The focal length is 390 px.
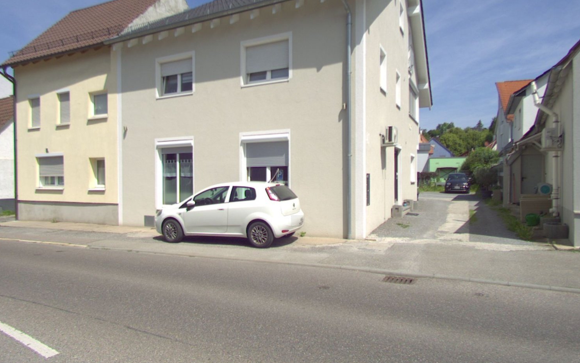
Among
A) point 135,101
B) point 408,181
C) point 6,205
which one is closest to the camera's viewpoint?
point 135,101

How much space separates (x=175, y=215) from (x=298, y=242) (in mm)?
3135

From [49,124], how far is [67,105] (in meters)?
1.20

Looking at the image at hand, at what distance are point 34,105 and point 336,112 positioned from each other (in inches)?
507

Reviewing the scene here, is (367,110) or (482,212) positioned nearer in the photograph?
(367,110)

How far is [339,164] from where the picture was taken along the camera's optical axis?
992 centimetres

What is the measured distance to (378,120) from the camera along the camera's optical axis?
443 inches

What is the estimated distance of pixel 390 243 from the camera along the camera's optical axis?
9.13 meters

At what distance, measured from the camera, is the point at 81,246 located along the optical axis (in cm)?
943

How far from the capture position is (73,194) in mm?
14115

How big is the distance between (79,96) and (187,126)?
5278mm

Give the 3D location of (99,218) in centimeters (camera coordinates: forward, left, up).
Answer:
(1360, 690, -128)

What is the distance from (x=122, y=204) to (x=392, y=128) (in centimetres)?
913

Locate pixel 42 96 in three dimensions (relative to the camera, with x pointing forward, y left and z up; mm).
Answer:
(14815, 9833, 3277)

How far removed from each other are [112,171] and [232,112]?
5.26 meters

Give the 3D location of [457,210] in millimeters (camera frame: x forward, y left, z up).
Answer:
(16128, -6655, -1107)

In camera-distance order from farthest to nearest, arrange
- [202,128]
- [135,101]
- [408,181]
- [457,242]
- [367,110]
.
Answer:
[408,181] > [135,101] > [202,128] > [367,110] > [457,242]

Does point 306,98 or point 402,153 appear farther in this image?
point 402,153

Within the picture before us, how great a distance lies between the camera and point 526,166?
16.9 meters

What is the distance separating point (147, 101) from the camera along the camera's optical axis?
12587 mm

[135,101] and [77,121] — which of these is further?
[77,121]

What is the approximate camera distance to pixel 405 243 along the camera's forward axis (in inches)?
352

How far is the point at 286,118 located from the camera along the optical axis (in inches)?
414
